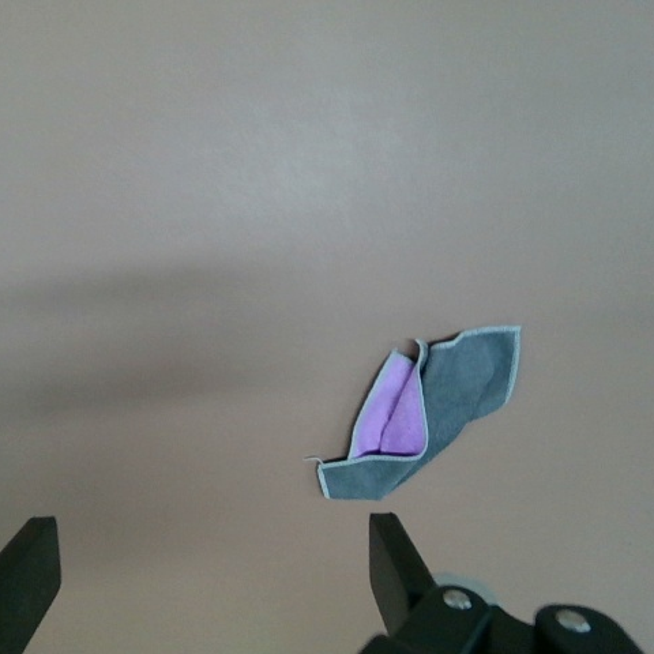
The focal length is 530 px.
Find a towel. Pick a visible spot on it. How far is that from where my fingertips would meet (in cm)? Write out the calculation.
Where the fingertips would meet: at (216, 521), depth ≈ 16.4 cm
Towel: at (433, 406), depth ≈ 56.8 cm
Ahead = object depth - fingertip depth = 56.8 - 16.4 = 40.4 cm
Right of the fingertips ≈ 20.8 cm
Down from the fingertips ≈ 2.4 cm
Total distance = √(ahead² + right² + down²) = √(40.4² + 20.8² + 2.4²) = 45.5 cm
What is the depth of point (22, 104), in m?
0.50
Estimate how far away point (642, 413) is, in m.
0.60
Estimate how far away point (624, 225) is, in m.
0.56
